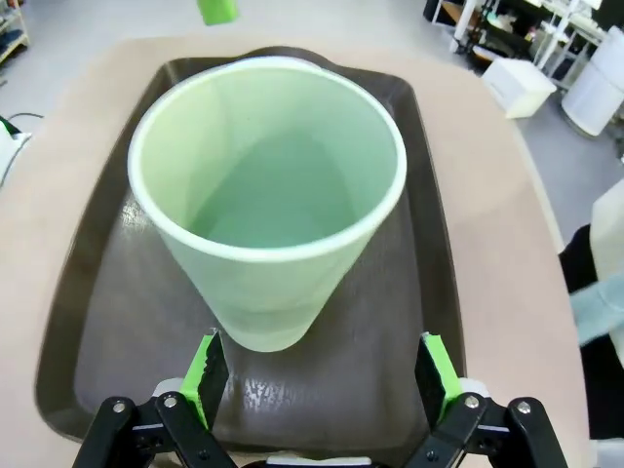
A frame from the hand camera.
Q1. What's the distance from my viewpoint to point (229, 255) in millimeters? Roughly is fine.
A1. 86

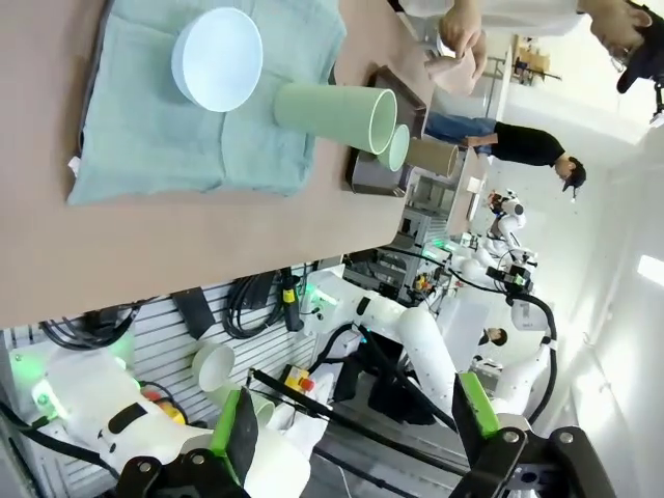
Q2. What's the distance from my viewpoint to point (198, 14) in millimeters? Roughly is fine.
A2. 361

